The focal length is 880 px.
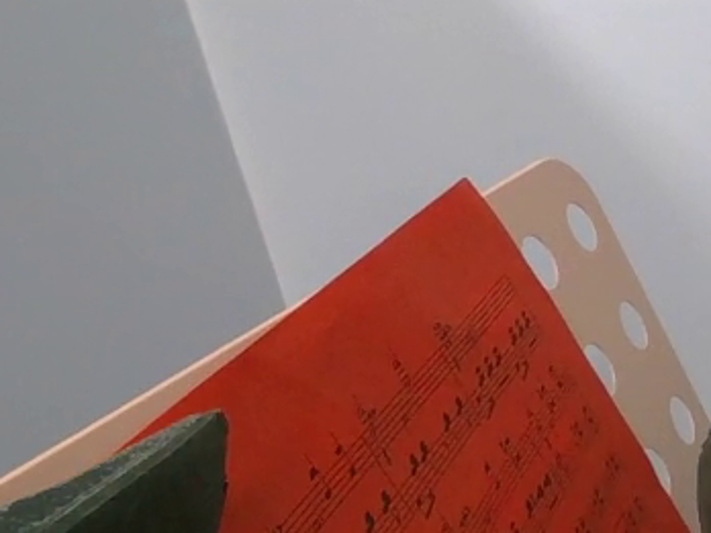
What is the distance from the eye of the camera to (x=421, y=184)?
2.619 ft

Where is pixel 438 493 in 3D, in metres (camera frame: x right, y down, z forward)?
(0.020, 0.053, 0.204)

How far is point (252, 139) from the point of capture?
2.844 ft

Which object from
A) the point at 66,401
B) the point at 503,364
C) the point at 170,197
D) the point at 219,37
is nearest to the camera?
the point at 503,364

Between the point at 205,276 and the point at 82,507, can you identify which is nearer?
the point at 82,507

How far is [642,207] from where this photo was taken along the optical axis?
70.9 cm

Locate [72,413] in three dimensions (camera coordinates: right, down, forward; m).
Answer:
(-0.206, 0.110, 0.686)

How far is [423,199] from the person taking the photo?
80.1 centimetres

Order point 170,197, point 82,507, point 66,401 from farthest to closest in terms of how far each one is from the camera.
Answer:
point 170,197 → point 66,401 → point 82,507

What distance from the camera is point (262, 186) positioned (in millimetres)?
875

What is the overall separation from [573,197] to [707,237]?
0.410 m

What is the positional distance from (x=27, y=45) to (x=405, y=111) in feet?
0.970

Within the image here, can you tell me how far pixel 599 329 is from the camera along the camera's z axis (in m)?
0.311

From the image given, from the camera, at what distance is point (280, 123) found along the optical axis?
0.849 meters

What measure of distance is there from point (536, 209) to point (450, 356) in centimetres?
10.1

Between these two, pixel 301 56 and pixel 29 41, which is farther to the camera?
pixel 301 56

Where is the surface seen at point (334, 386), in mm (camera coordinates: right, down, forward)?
(-4, 26, 191)

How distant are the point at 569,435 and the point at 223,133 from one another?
2.085 feet

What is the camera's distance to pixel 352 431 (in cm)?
19.0

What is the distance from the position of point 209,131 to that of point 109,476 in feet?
2.432

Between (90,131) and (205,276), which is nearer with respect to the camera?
(90,131)

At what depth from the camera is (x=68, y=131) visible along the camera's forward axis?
0.723 m

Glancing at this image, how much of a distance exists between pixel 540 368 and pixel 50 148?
536 mm
